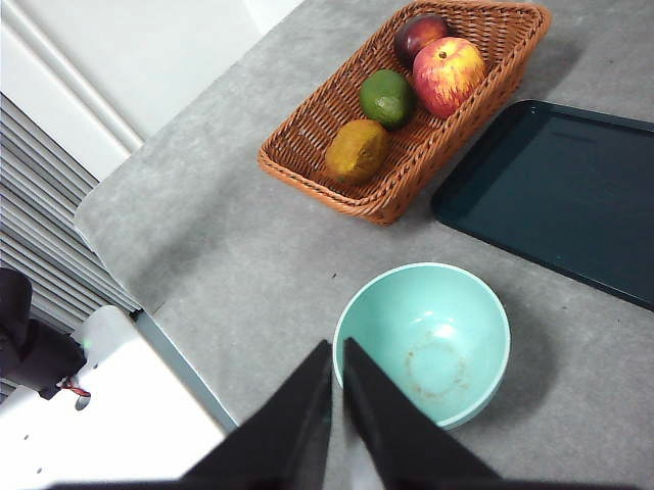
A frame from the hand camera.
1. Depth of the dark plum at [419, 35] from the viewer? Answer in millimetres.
About 505 millimetres.
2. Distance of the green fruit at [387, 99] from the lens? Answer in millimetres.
About 477 millimetres from the camera.
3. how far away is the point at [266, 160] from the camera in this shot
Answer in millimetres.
It's 486 millimetres away.
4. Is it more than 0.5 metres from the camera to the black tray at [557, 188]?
nope
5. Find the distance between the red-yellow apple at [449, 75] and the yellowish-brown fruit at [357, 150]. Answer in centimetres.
I'd say 11.1 centimetres.
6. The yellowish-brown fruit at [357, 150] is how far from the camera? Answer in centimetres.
45.3 centimetres, roughly.
